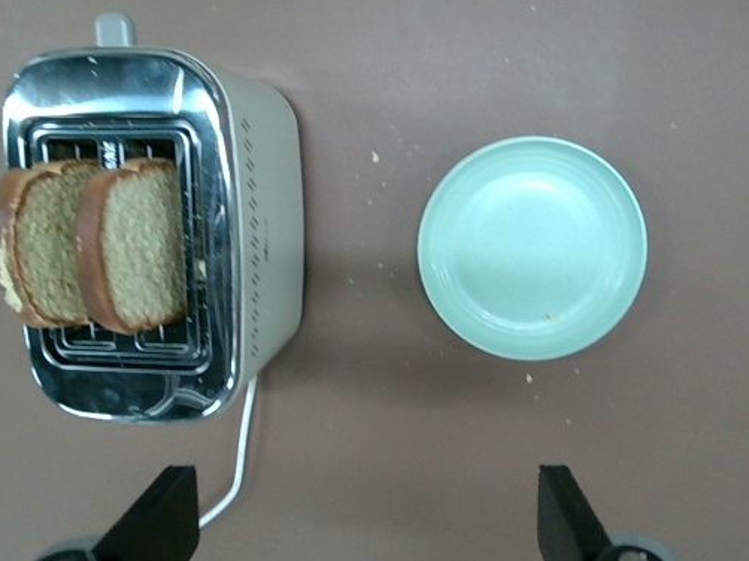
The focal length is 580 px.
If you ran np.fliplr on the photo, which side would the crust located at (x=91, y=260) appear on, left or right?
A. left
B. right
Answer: B. right
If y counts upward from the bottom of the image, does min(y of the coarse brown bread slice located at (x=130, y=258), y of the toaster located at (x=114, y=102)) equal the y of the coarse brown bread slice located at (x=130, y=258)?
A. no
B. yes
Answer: B. yes
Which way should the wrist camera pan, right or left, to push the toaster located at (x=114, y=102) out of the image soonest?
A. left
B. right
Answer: B. right
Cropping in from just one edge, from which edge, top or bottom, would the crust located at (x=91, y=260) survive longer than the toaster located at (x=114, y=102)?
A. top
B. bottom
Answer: A. top
